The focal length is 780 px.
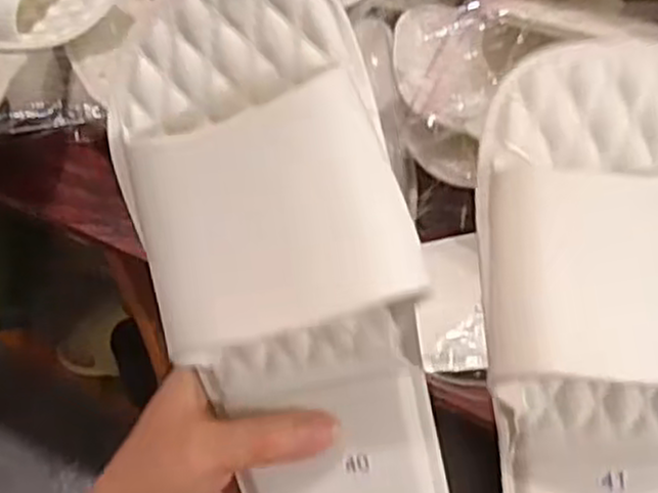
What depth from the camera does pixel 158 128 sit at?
31.3 centimetres

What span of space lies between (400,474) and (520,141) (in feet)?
0.480

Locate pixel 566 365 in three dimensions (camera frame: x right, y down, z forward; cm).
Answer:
(9.2, 4.7, 30.7)

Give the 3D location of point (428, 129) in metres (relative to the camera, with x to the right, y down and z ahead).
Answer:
(0.061, -0.072, 0.497)

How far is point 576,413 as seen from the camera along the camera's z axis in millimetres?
327

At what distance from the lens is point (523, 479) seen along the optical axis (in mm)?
330

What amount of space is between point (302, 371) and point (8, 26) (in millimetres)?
354

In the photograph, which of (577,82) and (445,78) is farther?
(445,78)

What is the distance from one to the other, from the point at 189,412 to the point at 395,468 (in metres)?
0.091

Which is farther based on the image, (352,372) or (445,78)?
(445,78)

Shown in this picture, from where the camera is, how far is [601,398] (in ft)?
1.073

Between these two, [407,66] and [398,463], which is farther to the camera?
[407,66]

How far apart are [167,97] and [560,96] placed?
158 millimetres

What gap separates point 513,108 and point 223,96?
0.119 m

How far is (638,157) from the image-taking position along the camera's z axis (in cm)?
32.1

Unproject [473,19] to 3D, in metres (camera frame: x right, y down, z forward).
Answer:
(0.086, -0.135, 0.483)

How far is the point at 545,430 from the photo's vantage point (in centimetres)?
32.8

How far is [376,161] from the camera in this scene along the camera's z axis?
0.284 meters

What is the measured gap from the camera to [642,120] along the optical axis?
0.319m

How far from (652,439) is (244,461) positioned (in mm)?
170

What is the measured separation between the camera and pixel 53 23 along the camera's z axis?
0.540 meters
